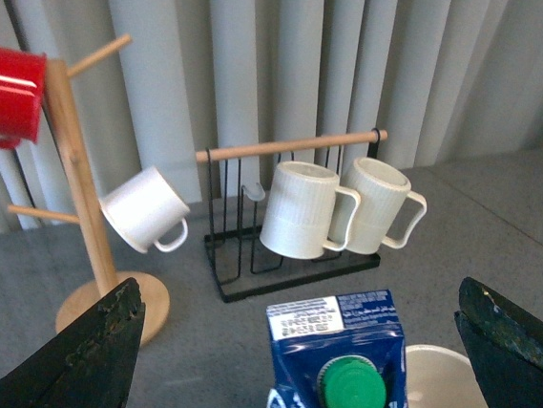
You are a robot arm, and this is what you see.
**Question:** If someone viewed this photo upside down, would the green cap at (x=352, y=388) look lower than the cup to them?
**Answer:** No

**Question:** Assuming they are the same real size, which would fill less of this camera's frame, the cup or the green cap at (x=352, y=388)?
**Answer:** The cup

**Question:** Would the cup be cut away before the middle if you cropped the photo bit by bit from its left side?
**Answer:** Yes

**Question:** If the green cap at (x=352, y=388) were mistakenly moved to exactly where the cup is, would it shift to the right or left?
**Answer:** Left

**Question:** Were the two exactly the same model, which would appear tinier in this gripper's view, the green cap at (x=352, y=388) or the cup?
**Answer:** The cup

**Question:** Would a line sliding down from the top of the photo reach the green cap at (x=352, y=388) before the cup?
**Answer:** No

